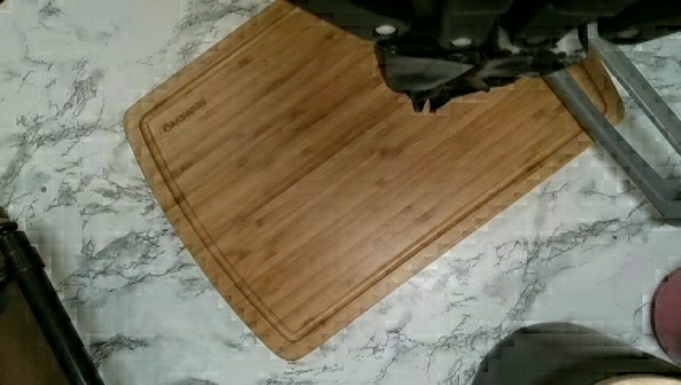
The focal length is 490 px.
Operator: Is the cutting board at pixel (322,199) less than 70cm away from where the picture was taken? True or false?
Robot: true
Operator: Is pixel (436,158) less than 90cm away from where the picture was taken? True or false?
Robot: true
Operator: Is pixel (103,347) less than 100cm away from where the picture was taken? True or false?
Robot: true
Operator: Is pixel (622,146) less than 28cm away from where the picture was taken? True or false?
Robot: false
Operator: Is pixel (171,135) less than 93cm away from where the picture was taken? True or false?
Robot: true
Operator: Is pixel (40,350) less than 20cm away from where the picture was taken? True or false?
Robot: false
